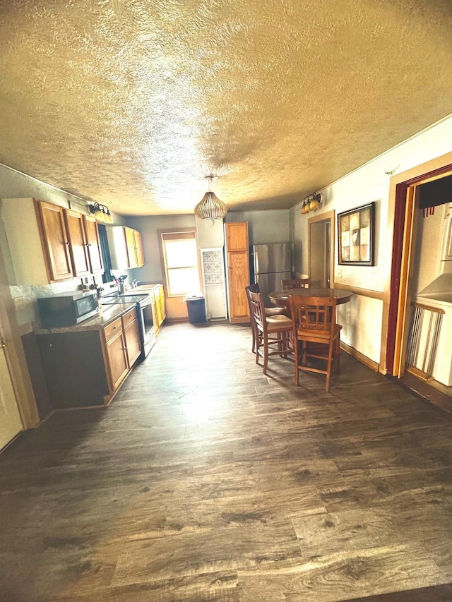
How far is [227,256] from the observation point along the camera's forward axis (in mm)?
4832

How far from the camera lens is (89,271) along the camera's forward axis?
286 centimetres

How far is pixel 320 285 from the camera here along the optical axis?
173 inches

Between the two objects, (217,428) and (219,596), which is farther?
(217,428)

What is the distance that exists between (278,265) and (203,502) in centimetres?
415

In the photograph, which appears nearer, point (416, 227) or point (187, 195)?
point (416, 227)

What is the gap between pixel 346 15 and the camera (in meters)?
0.90

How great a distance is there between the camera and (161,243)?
205 inches

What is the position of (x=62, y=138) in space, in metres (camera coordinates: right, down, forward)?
(-1.19, -1.19, 1.66)

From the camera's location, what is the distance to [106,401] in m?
2.44

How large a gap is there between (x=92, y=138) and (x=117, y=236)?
2.47m

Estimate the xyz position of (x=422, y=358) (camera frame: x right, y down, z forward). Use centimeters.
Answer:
(220, 64, 255)

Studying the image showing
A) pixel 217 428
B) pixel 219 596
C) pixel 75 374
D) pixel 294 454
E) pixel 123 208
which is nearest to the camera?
pixel 219 596

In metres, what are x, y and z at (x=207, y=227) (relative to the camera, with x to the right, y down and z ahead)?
(-0.39, -1.59, 4.94)

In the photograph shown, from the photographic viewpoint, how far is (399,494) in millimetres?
1380

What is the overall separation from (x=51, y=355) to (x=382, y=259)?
3663mm

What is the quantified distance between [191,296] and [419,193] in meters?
4.04

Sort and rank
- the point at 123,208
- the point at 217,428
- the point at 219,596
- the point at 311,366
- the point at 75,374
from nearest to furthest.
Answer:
the point at 219,596, the point at 217,428, the point at 75,374, the point at 311,366, the point at 123,208

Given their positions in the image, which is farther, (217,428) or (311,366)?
(311,366)

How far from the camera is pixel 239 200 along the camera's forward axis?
160 inches

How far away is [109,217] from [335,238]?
11.0 feet

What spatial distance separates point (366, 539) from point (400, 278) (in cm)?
224

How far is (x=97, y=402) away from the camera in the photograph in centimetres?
243
